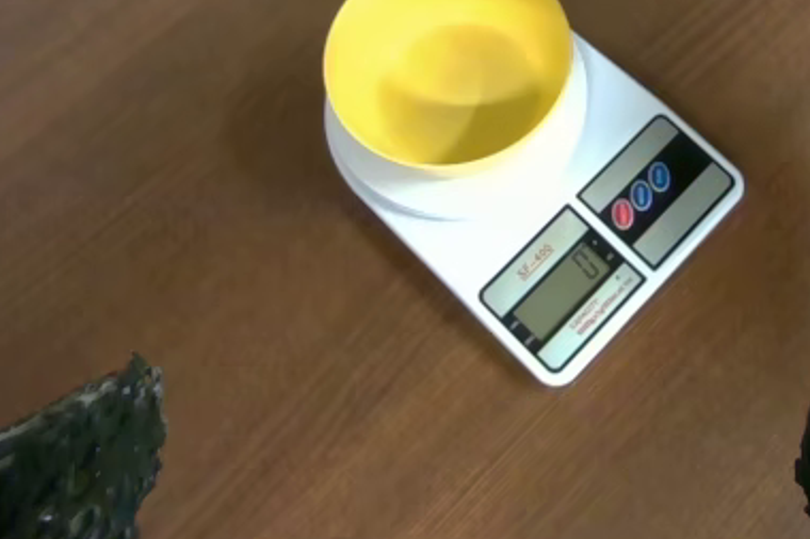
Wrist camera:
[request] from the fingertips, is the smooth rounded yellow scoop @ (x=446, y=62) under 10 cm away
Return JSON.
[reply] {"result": false}
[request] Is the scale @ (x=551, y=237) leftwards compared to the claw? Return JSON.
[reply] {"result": false}
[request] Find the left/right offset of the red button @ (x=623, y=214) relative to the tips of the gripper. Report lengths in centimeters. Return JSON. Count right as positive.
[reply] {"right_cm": 6.8}
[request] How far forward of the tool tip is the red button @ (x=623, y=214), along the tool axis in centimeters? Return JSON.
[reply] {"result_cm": 24.4}
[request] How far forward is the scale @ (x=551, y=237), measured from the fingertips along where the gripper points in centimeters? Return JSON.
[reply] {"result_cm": 23.4}
